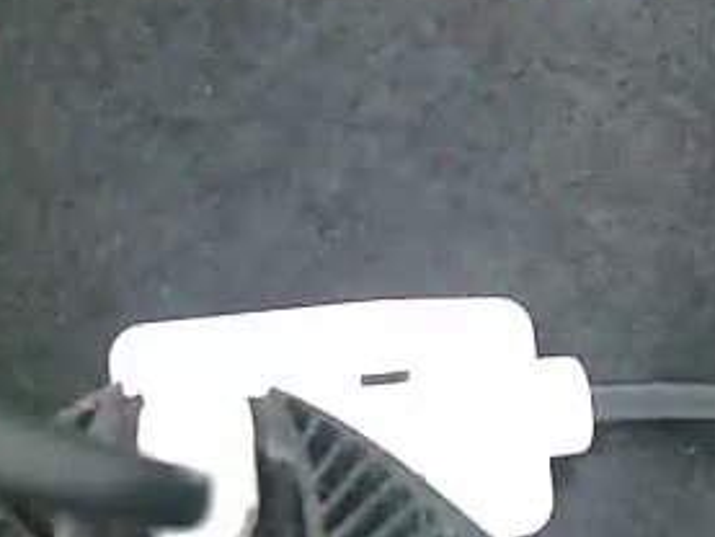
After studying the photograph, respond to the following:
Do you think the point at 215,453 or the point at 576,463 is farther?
the point at 576,463

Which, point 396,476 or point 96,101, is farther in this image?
point 96,101

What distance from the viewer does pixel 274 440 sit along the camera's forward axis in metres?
0.123

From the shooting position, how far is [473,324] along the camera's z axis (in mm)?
150

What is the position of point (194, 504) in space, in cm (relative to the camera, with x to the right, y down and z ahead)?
(-1.7, 2.4, 11.9)

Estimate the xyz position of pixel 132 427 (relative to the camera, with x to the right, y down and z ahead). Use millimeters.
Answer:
(-24, 17, 126)

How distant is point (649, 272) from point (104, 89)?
0.249ft

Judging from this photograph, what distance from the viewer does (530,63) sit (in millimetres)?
161

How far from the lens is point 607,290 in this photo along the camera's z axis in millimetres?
154

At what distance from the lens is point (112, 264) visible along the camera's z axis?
0.147m

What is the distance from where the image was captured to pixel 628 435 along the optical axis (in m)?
0.149

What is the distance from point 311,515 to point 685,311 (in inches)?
2.60

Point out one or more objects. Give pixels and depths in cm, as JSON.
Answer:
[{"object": "white outlet socket", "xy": [380, 409], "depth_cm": 14.4}]

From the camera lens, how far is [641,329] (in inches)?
6.02

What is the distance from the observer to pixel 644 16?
0.540 feet

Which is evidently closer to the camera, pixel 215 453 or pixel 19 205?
pixel 215 453
